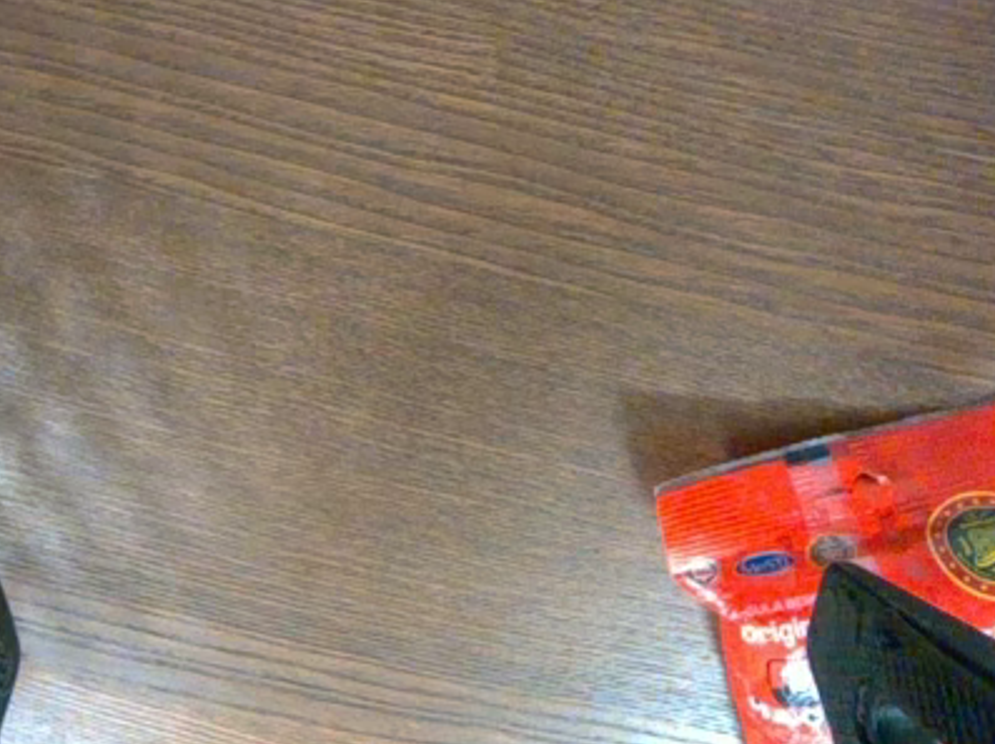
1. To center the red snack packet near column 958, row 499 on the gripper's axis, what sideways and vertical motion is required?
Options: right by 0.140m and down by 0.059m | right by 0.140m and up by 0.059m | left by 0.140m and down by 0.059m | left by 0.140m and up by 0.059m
right by 0.140m and down by 0.059m
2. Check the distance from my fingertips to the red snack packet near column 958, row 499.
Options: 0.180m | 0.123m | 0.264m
0.180m
